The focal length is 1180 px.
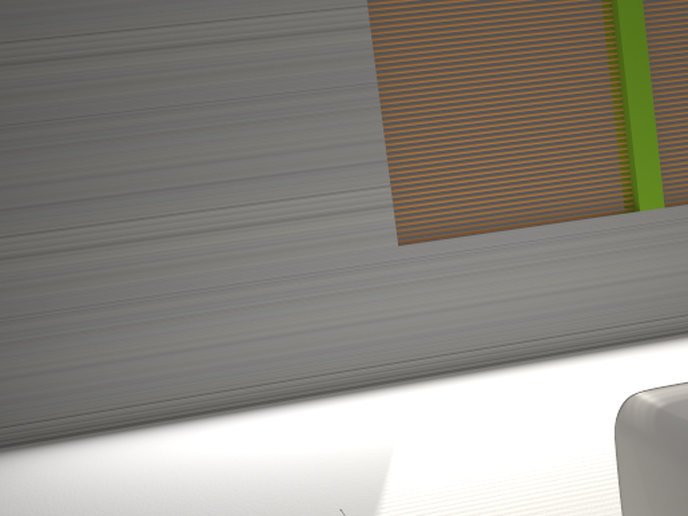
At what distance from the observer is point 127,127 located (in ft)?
18.2

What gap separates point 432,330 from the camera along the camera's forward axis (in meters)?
5.83

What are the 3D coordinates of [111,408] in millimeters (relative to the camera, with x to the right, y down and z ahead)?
(-1085, 705, 5634)

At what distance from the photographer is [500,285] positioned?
586 cm

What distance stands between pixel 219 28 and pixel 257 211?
875 millimetres

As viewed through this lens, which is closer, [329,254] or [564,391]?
[564,391]

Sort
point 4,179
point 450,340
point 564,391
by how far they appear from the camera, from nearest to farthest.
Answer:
point 564,391 < point 4,179 < point 450,340

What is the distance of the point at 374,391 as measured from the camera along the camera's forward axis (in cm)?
569

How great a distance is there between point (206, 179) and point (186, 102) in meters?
0.37

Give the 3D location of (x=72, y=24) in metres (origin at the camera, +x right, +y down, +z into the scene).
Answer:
(-1.23, -1.07, 5.49)

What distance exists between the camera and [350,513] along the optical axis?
382cm

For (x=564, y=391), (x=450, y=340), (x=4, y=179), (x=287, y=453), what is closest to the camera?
(x=287, y=453)

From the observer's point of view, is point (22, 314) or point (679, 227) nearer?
point (22, 314)

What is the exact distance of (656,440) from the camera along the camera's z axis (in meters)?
2.48

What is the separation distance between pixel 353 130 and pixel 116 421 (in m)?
1.77

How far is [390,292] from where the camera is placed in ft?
19.0

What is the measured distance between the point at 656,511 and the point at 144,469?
2720 mm

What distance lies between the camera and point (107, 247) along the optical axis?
558 cm

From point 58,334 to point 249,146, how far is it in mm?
1244

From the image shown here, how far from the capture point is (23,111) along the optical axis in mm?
5483

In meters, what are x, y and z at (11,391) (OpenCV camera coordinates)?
(-1.53, 0.61, 5.56)

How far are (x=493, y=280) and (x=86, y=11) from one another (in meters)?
2.32

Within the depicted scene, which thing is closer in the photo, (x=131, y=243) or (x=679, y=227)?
(x=131, y=243)
